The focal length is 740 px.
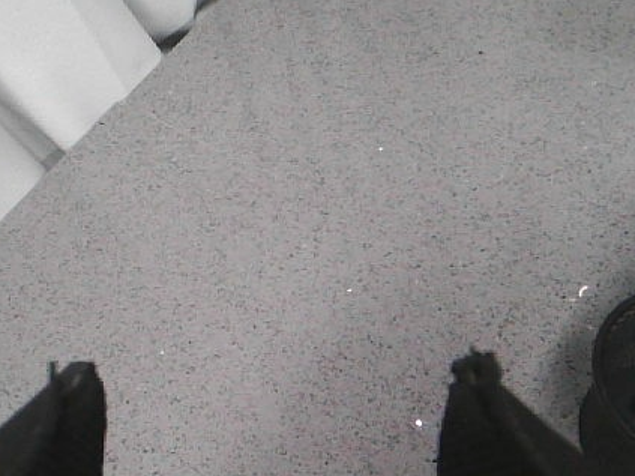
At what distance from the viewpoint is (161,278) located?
0.527m

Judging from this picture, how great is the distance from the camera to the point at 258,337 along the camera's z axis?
1.608 feet

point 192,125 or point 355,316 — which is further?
point 192,125

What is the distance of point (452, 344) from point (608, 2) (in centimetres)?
31.9

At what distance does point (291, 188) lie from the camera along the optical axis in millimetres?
550

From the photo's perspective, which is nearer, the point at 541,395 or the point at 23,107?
the point at 541,395

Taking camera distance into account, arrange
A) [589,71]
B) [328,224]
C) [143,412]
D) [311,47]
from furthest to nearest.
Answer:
[311,47] > [589,71] > [328,224] > [143,412]

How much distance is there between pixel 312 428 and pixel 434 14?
1.181 feet

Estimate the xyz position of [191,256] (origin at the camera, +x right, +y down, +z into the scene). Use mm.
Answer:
(-91, 13, 532)

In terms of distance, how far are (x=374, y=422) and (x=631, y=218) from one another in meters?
0.214

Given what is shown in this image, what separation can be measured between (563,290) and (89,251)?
1.094ft

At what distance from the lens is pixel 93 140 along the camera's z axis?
0.606m

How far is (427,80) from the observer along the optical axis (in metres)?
0.584

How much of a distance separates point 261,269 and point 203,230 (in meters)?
0.059

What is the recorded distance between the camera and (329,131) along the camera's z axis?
0.572m

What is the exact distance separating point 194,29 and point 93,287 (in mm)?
263

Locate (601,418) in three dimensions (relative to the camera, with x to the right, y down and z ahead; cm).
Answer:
(13.8, 8.7, 37.7)

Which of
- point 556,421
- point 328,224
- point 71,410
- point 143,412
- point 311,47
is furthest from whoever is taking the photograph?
point 311,47

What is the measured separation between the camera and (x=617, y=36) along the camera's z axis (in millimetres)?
577

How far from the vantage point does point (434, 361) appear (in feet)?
1.521

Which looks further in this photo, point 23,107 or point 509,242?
point 23,107

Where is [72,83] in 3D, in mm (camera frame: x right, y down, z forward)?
(-194, -122, 573)

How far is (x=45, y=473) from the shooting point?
8.6 cm
